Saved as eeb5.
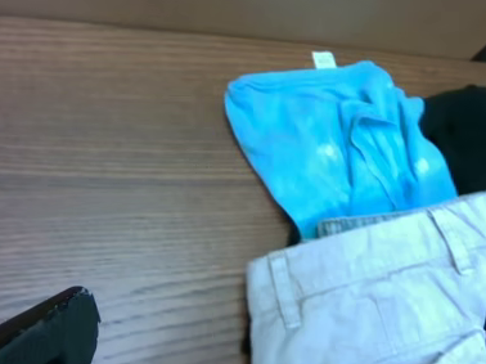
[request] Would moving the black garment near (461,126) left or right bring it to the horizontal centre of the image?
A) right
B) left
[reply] B
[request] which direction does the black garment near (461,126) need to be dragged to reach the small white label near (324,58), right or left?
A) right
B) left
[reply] B
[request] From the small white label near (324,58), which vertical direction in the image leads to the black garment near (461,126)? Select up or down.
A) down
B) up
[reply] A
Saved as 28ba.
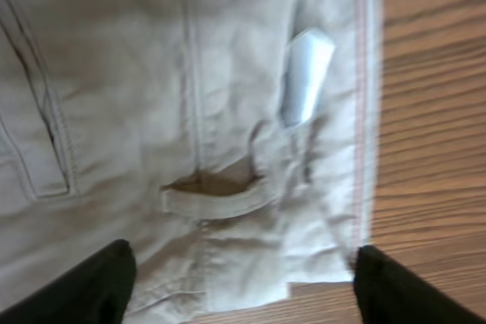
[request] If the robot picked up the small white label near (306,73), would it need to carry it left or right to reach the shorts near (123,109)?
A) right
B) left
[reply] B
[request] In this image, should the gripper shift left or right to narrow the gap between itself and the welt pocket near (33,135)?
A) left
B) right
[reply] A
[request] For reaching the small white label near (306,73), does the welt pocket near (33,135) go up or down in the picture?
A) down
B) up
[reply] B
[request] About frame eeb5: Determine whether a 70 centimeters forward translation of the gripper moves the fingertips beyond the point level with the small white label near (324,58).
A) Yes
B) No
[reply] A
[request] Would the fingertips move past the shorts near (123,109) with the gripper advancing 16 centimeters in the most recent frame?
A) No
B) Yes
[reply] B
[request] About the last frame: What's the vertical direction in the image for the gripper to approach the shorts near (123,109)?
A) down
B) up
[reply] B
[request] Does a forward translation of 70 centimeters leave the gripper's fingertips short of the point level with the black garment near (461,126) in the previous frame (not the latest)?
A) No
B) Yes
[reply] A
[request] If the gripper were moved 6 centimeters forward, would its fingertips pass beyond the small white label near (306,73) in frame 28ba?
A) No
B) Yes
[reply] A
